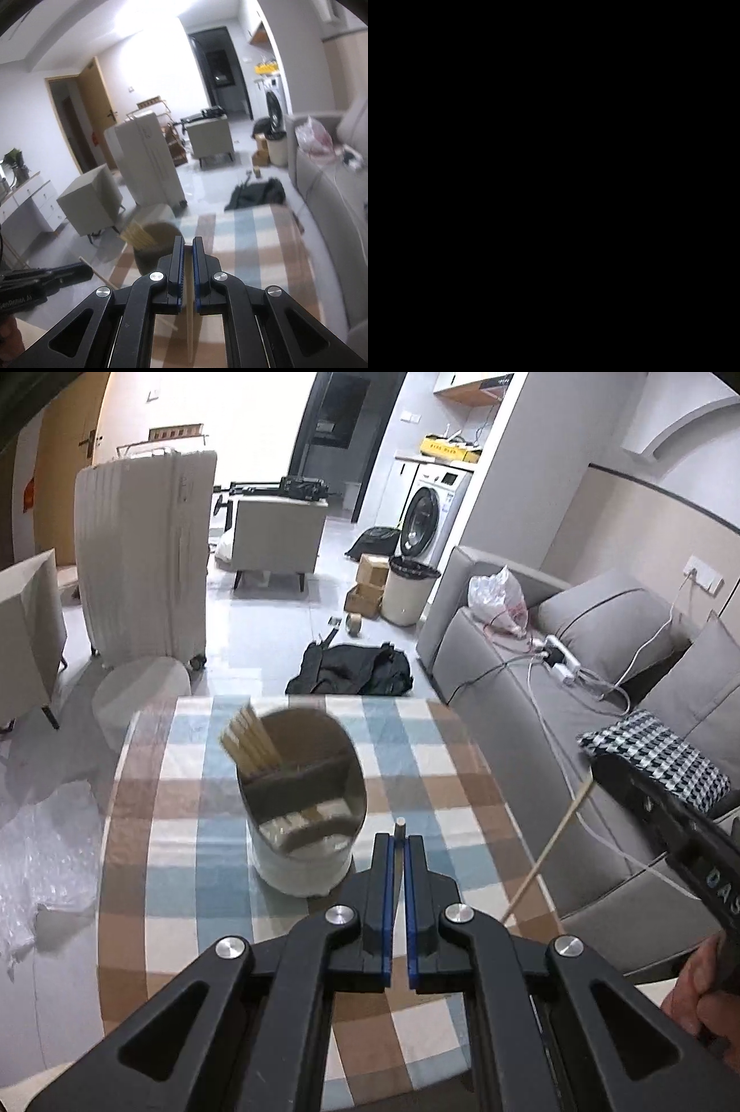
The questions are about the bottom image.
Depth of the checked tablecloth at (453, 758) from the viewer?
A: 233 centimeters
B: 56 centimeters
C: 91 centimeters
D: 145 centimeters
B
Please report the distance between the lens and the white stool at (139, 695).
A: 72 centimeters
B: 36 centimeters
A
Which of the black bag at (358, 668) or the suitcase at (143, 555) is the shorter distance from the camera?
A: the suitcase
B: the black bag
A
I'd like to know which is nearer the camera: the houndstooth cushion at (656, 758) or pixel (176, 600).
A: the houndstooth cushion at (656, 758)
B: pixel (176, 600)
A
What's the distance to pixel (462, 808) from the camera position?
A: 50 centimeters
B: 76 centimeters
A
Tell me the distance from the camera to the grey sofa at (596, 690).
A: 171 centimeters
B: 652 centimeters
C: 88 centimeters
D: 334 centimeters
C
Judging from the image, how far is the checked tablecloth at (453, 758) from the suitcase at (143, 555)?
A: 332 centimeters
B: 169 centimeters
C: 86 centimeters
C
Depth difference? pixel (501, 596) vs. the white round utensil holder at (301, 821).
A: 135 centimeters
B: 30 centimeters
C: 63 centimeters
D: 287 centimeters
C
